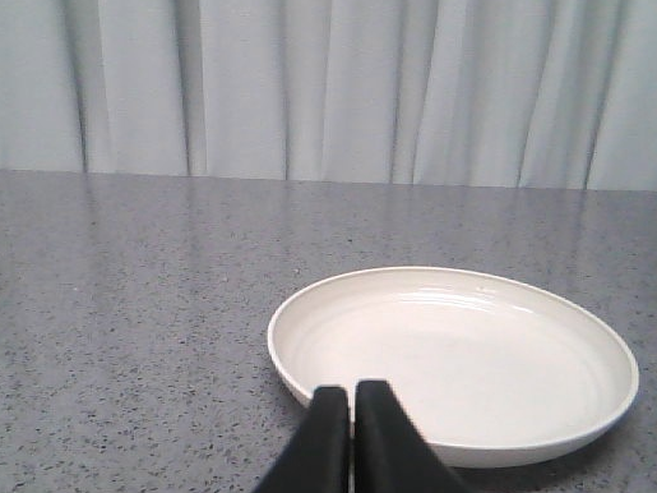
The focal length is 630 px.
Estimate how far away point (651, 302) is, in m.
0.471
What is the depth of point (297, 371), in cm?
34.4
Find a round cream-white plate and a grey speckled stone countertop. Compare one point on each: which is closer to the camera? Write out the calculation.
Round cream-white plate: pixel (466, 358), depth ≈ 37.0 cm
Grey speckled stone countertop: pixel (106, 318), depth ≈ 41.9 cm
Comparison: 37.0 < 41.9
Answer: round cream-white plate
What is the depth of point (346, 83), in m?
0.735
